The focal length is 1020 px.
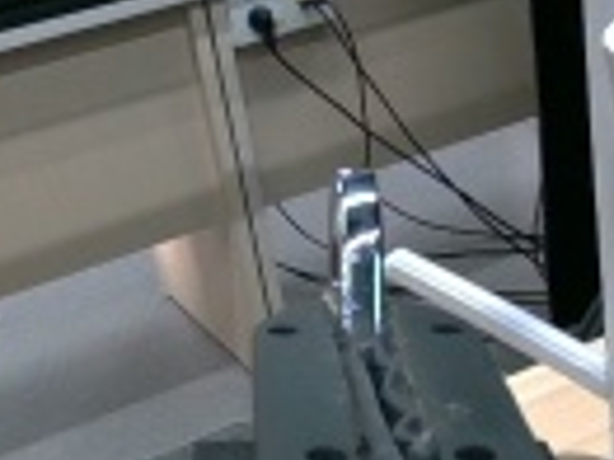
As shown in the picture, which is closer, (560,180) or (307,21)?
(560,180)

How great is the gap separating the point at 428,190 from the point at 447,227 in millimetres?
100

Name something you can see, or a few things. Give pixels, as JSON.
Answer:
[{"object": "small metal ring", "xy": [363, 232]}]

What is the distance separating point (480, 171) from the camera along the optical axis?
2.188m

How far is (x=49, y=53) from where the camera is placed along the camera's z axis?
61.60 inches

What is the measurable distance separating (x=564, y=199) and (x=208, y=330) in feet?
3.192

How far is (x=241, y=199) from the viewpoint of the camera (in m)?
1.782

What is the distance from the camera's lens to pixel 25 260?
1.649 metres

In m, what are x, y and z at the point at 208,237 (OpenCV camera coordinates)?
(-0.193, 0.016, 1.991)

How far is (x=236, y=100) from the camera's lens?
1716 mm

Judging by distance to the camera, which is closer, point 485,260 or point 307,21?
point 307,21

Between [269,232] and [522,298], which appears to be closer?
[269,232]

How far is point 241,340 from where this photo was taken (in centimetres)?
202.5

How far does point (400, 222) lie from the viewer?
7.558 feet

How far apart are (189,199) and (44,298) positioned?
96.6 cm

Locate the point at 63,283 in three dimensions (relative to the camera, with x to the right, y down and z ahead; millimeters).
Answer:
(-636, 142, 2634)

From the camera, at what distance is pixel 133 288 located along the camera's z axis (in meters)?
2.541

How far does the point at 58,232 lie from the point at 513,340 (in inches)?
59.77
